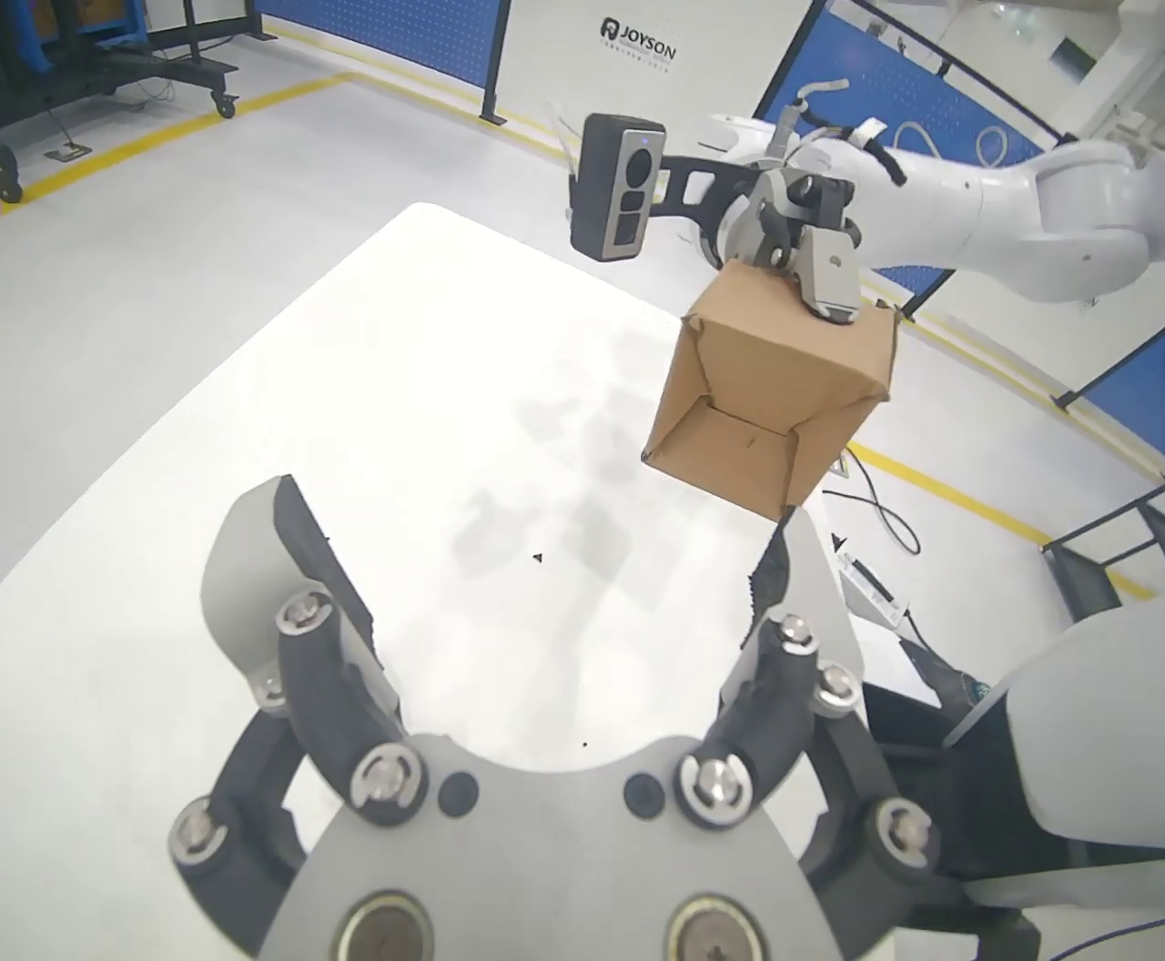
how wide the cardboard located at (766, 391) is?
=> 3.0 inches wide.
